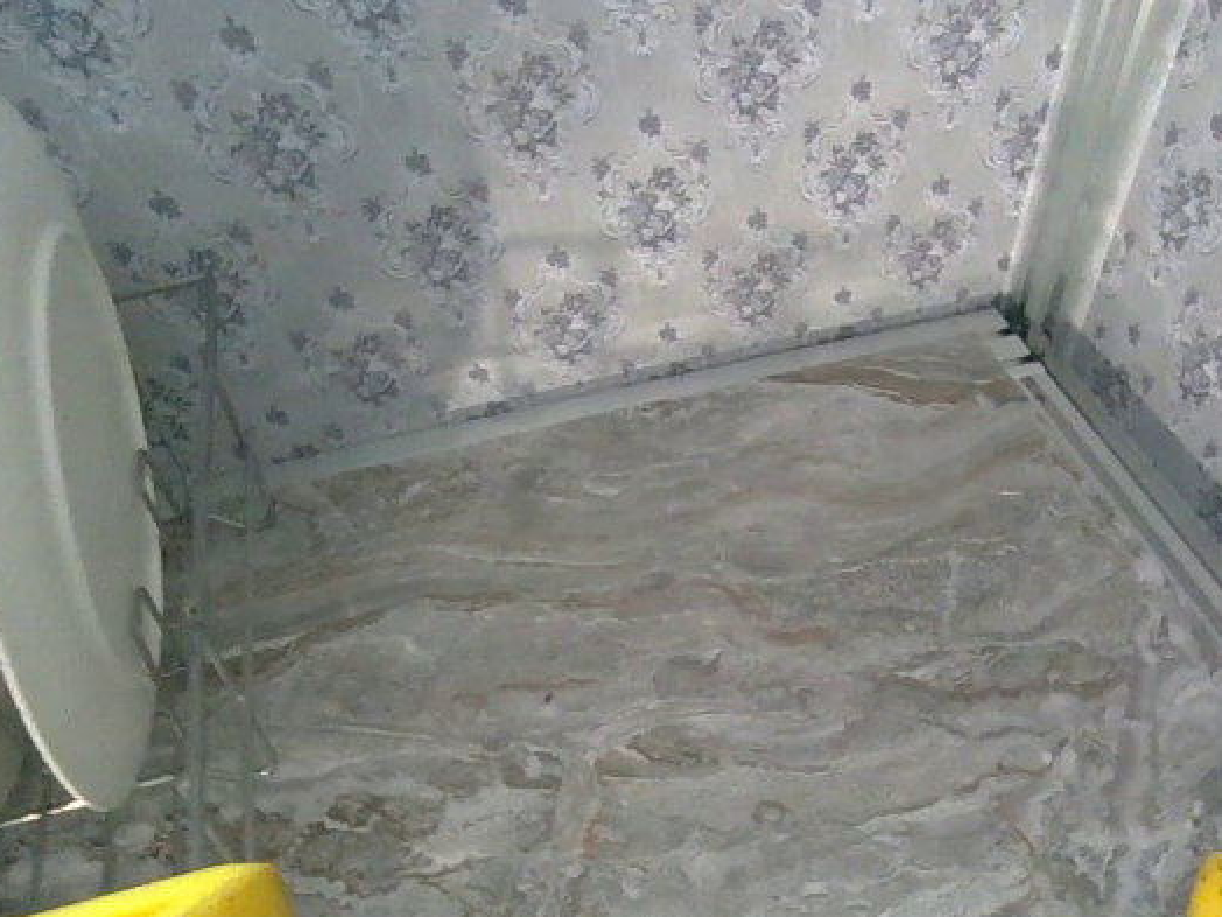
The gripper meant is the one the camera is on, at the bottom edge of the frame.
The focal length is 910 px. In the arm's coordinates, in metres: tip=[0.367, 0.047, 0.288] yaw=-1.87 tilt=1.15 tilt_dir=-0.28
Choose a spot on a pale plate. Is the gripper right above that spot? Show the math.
Pale plate: at (54, 467)
Going straight down, the gripper lands: below the image
Offset right in the image ≈ -0.202 m
Offset up in the image ≈ 0.161 m
Image right, in the arm's axes = (cos(yaw), sin(yaw)) = (cos(-1.87), sin(-1.87)) = (-0.295, -0.956)
Image up, in the arm's axes = (-sin(yaw), cos(yaw)) = (0.956, -0.295)
Move = offset right × image right + offset up × image up = -0.202 × (-0.295, -0.956) + 0.161 × (0.956, -0.295) = (0.214, 0.146) m
Goal = tip + move = (0.367, 0.047) + (0.214, 0.146) = (0.581, 0.193) m
Length of the move = √(0.214² + 0.146²) = 0.259 m
Lined up (within 0.02 m)? 0.259 ≥ 0.02, so no
